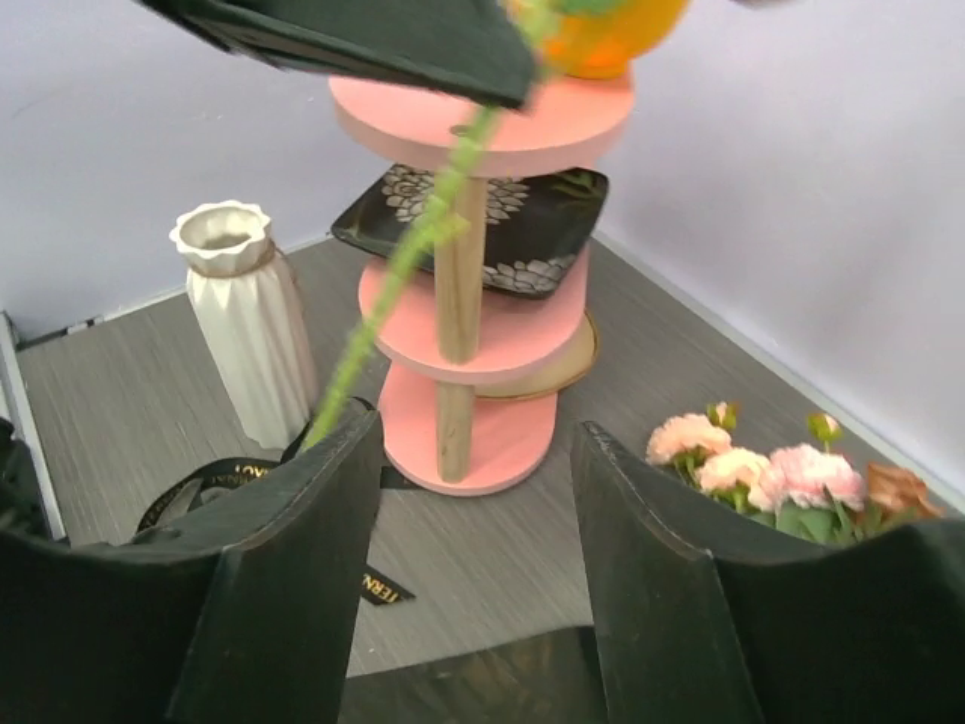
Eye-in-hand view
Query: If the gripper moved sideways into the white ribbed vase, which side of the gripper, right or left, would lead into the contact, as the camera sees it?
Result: left
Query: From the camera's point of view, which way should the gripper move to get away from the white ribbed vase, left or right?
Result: right
